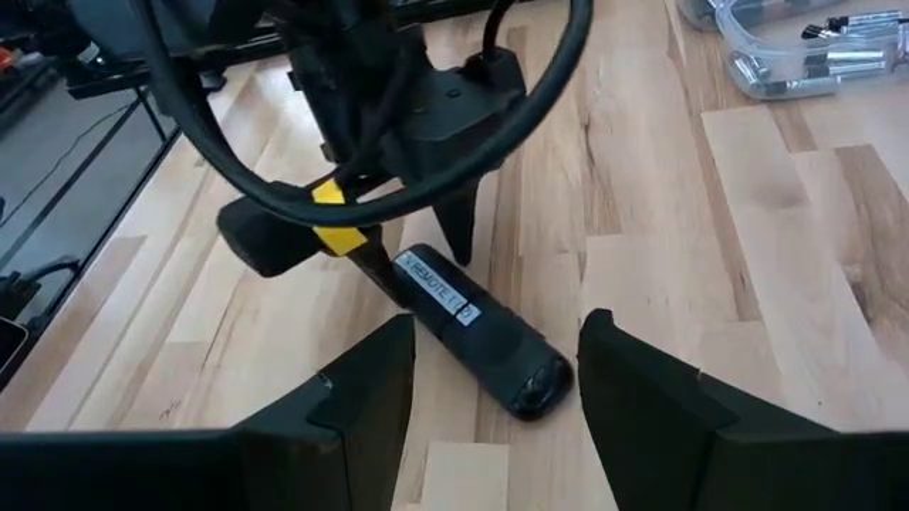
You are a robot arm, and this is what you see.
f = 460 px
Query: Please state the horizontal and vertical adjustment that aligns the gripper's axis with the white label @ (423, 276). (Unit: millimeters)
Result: 28mm left, 61mm down
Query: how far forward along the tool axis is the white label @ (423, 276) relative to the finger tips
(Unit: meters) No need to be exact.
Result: approx. 0.18m
